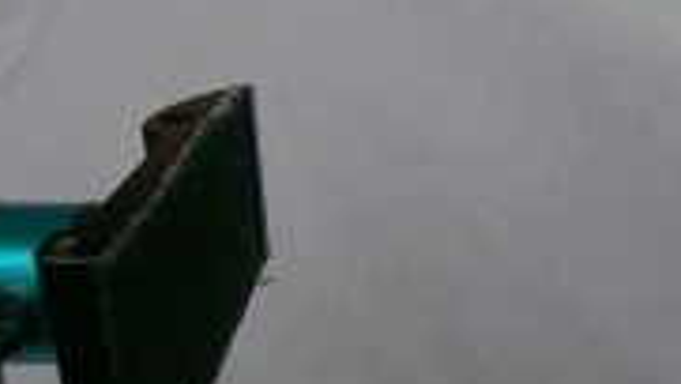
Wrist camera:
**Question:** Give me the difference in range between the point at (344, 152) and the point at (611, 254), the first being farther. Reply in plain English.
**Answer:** 0.033 m behind.

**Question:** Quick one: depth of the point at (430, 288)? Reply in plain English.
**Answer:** Roughly 0.184 m from the viewpoint.

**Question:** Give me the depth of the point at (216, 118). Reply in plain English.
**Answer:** Maybe 0.094 m.

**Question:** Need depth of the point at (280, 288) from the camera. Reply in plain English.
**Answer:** The depth is 0.193 m.

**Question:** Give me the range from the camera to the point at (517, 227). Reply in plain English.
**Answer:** Close to 0.187 m.

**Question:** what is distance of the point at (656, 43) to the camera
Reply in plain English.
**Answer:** It's 0.206 m away.

